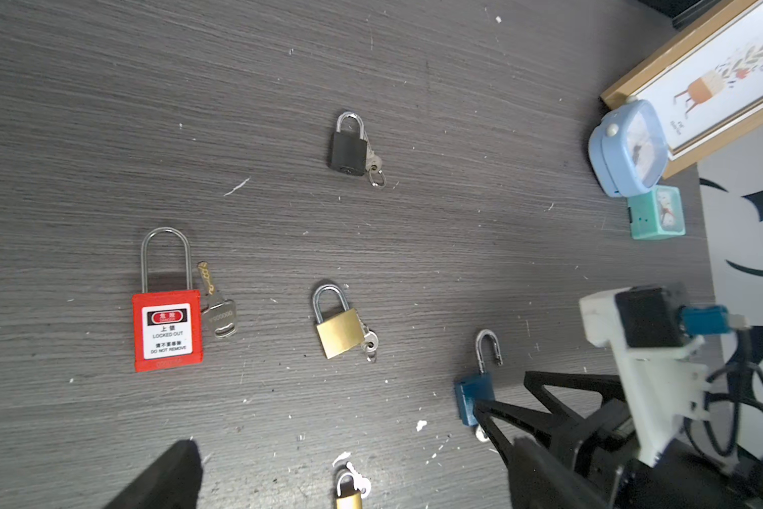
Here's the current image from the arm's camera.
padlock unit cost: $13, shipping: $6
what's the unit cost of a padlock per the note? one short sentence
The padlock unit cost is $13.
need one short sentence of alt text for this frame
Several padlocks with keys are spread across a dark wood-grain table, with a robot gripper at the edge of the view.
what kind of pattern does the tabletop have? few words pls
dark streaky wood grain
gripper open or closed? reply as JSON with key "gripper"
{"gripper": "open"}
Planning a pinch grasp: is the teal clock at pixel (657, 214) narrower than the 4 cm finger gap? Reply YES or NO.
NO
